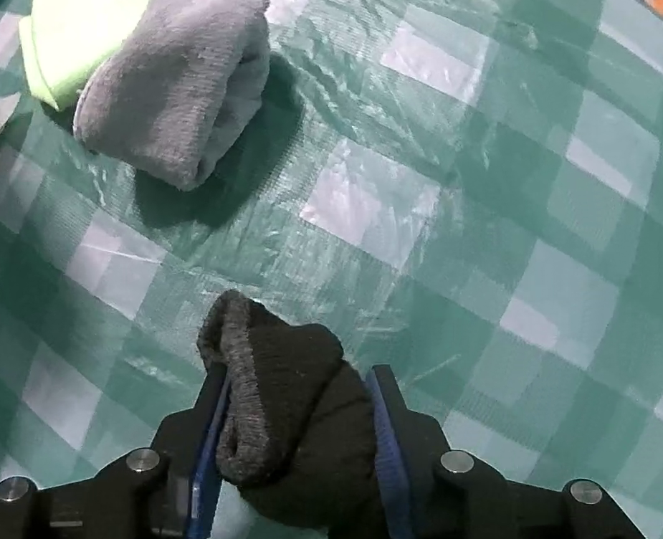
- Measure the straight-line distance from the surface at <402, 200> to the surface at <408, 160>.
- 1.3 cm
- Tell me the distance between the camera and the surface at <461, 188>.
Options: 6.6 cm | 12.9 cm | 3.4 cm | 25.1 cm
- 12.9 cm
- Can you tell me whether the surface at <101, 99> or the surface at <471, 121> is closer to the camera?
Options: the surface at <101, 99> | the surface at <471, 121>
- the surface at <101, 99>
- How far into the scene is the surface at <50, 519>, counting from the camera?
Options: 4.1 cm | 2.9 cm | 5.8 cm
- 5.8 cm
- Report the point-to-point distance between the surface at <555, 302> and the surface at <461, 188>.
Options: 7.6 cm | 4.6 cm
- 4.6 cm
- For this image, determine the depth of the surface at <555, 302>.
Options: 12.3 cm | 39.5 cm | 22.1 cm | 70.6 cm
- 12.3 cm
